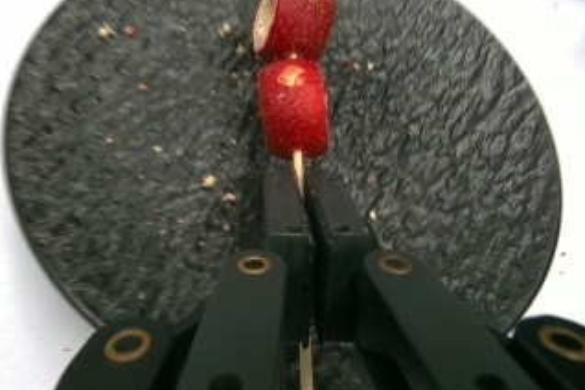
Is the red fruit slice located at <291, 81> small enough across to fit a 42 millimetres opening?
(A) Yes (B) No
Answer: A
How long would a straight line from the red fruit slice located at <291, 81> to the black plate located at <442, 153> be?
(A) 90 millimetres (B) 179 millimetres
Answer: A
